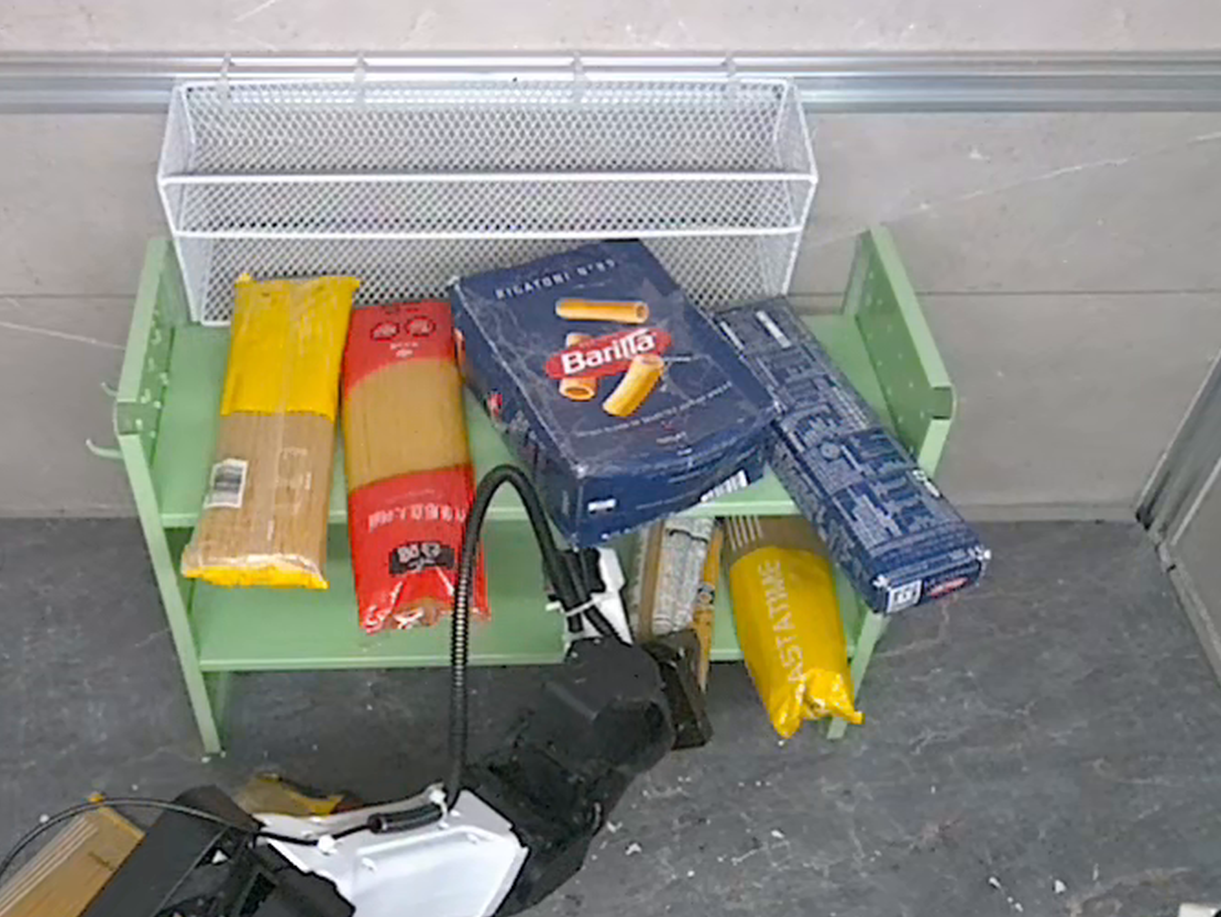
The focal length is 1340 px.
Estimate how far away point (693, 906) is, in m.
0.98
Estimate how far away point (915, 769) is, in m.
1.06
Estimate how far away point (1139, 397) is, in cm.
117.3
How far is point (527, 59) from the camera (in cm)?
92.2
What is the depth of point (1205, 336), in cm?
111.2
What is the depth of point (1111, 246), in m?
1.05
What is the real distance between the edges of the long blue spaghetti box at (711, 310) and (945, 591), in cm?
26.3
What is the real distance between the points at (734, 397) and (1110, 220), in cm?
42.7
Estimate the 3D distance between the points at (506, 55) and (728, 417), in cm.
31.5
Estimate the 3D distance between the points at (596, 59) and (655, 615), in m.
0.39
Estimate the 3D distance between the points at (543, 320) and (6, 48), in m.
0.42
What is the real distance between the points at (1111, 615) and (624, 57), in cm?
64.2
